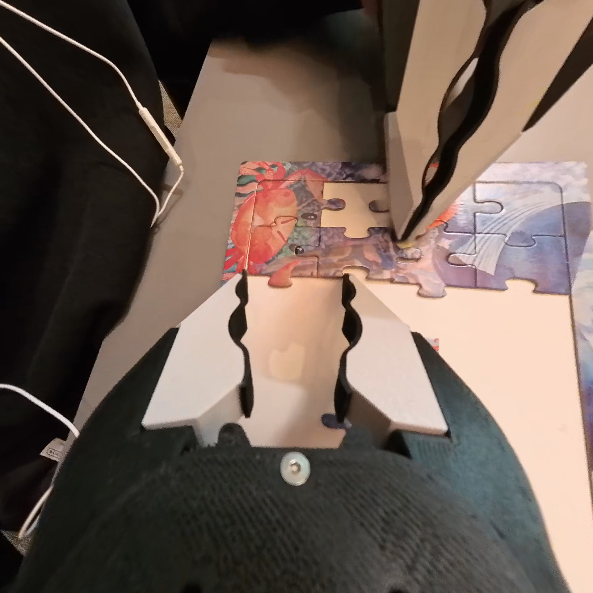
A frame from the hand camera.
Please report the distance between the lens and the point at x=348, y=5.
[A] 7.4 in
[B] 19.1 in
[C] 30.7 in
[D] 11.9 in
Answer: [A]
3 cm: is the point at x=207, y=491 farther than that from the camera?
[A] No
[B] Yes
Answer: [B]
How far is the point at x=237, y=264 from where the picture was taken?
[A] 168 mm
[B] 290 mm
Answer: [A]
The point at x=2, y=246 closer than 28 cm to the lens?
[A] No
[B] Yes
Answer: [B]
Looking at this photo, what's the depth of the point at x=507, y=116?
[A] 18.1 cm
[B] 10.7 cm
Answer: [B]
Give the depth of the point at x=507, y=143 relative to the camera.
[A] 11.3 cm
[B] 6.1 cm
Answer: [A]
